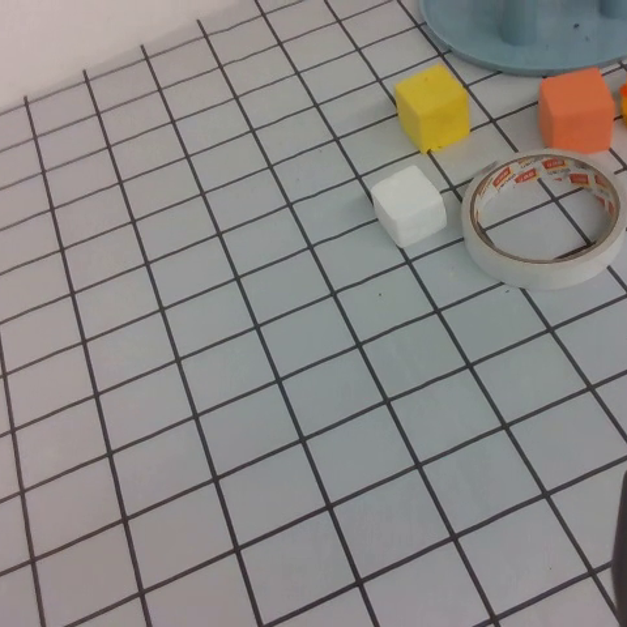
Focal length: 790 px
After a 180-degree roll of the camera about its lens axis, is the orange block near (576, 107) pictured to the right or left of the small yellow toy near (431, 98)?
left

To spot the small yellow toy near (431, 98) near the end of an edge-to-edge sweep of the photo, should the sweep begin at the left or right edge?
left

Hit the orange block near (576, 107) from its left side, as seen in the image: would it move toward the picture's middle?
no

